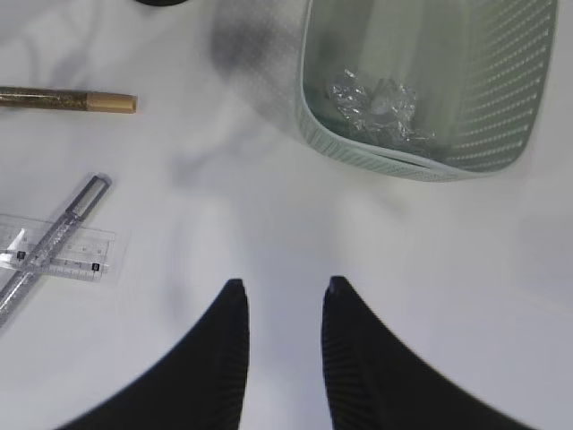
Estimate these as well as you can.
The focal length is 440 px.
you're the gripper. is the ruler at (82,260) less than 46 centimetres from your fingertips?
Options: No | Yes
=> Yes
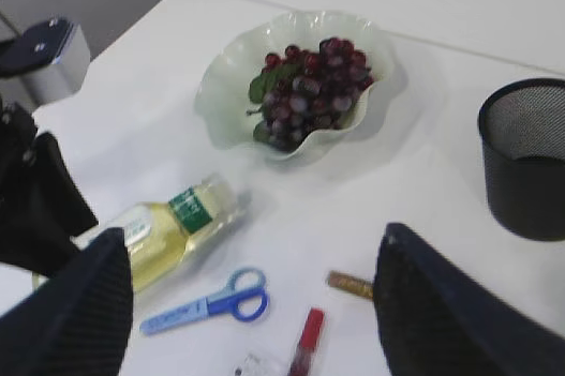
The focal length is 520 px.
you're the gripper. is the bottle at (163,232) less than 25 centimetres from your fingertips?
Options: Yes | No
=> No
